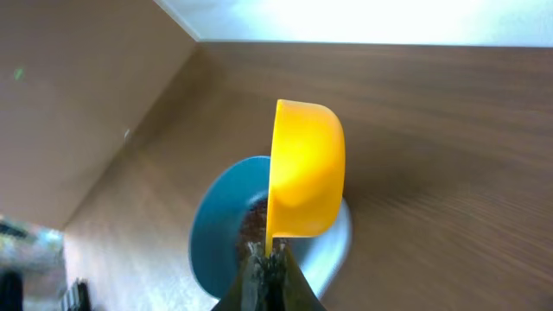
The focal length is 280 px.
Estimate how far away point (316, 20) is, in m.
0.53
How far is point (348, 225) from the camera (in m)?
0.34
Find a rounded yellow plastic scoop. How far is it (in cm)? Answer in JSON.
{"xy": [308, 151], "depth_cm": 10.7}
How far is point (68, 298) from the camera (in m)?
0.62
